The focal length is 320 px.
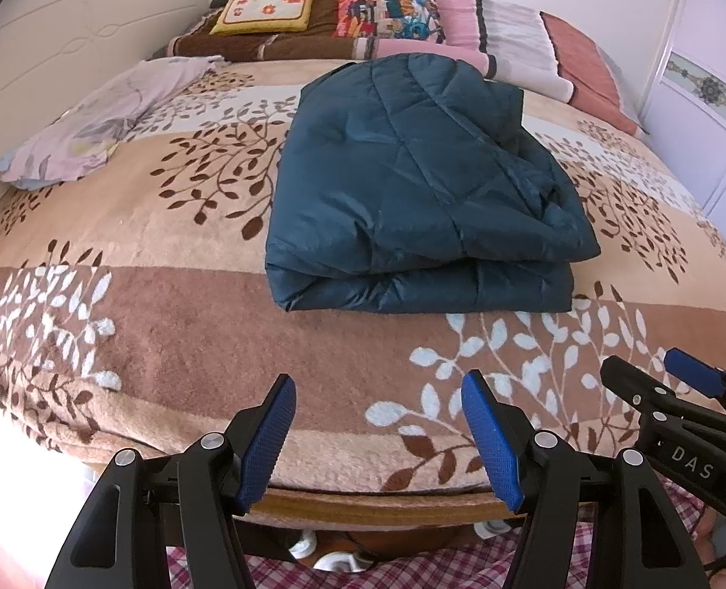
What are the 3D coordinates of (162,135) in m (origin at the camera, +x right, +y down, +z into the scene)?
(-0.379, -0.299, 0.463)

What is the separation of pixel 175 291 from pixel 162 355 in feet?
0.214

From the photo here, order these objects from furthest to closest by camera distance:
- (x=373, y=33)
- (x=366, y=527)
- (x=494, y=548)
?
(x=373, y=33), (x=494, y=548), (x=366, y=527)

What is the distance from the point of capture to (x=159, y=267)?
0.279m

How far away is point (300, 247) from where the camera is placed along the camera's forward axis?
0.687ft

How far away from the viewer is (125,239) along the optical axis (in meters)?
0.301

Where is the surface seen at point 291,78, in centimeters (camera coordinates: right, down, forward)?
(-18.3, -53.6, 65.3)

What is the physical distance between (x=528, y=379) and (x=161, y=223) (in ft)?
1.369

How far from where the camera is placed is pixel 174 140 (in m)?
0.446

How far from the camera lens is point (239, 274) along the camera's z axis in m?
0.282

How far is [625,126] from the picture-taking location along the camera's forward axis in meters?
0.841

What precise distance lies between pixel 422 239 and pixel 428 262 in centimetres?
2.8

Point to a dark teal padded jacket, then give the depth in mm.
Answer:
[415,190], 206 mm

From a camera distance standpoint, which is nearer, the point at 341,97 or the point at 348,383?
the point at 348,383

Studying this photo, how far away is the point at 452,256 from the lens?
0.209 m

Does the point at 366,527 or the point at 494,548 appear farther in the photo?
the point at 494,548

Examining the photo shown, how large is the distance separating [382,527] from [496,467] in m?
0.177

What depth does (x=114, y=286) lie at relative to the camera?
10.37 inches

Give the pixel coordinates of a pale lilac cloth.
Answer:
(99, 122)
